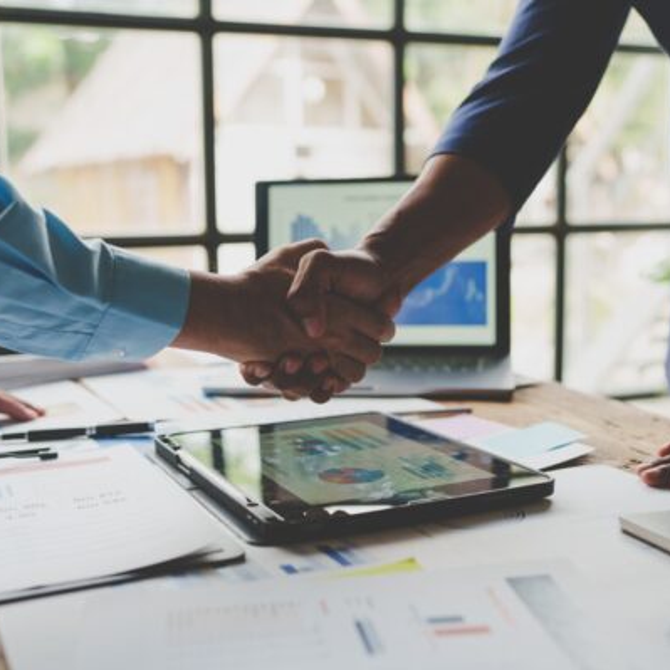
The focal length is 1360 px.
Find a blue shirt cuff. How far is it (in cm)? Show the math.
Pixel: (140, 309)
Edge pixels: (113, 356), (165, 266)
Size in the image = √((165 - 113)² + (356 - 266)²) = 104 px
Actual size ≈ 8.5 cm
Distance = focal length · actual size / size in the image = 1360 · 8.5 / 104 = 111.2 cm
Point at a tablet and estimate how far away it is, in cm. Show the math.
Pixel: (345, 474)
Edge pixels: (157, 450), (553, 484)
Size in the image = √((553 - 157)² + (484 - 450)²) = 397 px
Actual size ≈ 28.9 cm
Distance = focal length · actual size / size in the image = 1360 · 28.9 / 397 = 99.0 cm
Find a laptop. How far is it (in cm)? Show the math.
Pixel: (427, 316)
Edge pixels: (262, 182), (518, 383)
Size in the image = √((518 - 262)² + (383 - 182)²) = 325 px
Actual size ≈ 35.0 cm
Distance = focal length · actual size / size in the image = 1360 · 35.0 / 325 = 146.5 cm
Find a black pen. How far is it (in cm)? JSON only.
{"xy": [81, 432], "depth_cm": 116.0}
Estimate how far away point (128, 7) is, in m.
1.60
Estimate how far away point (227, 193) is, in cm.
170.3
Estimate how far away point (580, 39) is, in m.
1.35
